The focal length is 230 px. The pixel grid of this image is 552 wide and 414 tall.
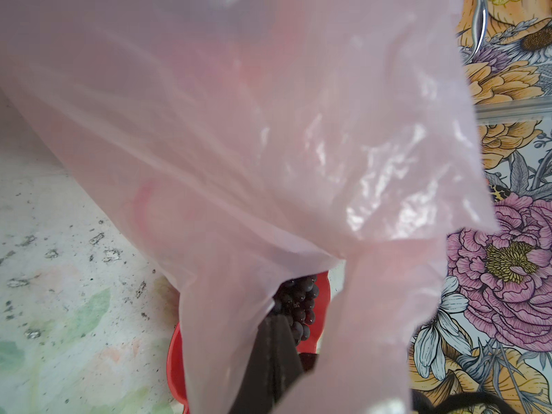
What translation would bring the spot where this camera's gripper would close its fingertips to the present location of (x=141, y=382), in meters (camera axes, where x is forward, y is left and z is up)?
(0.105, 0.112, -0.091)

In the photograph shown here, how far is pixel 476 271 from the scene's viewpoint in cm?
61.4

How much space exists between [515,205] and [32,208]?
0.884 metres

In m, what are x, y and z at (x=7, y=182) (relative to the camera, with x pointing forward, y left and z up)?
(0.131, 0.153, 0.013)

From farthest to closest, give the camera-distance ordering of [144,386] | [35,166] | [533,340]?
[533,340] > [144,386] > [35,166]

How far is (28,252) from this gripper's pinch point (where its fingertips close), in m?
0.157

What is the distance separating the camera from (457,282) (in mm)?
632

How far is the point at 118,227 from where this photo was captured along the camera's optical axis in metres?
0.171

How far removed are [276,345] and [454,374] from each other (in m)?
0.768

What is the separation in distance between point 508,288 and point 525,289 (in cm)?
2.8

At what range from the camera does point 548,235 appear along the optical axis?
0.552 meters

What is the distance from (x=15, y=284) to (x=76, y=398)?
3.54 inches

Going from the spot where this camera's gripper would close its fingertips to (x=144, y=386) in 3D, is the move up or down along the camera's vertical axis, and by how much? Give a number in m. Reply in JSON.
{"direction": "down", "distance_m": 0.096}

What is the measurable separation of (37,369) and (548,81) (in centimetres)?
95.2

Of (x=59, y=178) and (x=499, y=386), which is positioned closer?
(x=59, y=178)

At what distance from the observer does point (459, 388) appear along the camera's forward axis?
587mm

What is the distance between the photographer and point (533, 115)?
0.601m

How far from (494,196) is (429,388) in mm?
501

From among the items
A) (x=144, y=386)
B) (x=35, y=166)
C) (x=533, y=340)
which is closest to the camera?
(x=35, y=166)

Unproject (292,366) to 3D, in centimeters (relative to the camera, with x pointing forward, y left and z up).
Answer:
(6.9, -0.5, -4.4)

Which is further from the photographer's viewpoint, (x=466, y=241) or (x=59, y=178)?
(x=466, y=241)

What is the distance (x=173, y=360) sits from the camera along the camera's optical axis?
0.167 metres

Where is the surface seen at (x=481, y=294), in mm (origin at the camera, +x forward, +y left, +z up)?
(599, -521, -207)

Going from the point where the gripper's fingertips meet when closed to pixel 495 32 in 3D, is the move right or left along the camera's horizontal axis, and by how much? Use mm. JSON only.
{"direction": "right", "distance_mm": 441}

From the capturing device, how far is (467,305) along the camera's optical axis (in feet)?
2.003

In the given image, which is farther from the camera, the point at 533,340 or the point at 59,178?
the point at 533,340

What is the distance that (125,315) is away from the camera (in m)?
0.186
